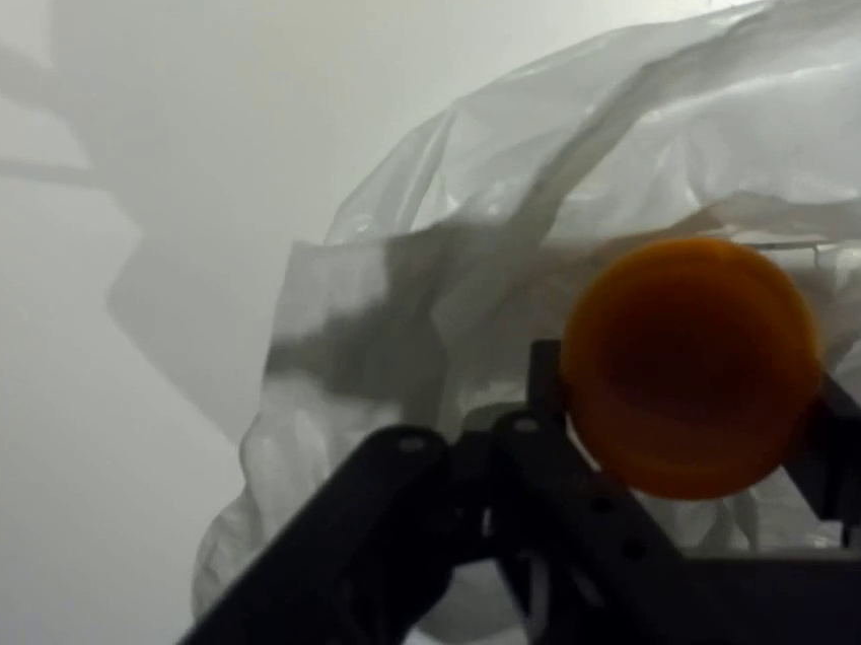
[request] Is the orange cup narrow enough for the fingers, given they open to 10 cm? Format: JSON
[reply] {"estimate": true}
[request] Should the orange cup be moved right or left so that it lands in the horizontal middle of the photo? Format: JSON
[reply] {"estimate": "left"}
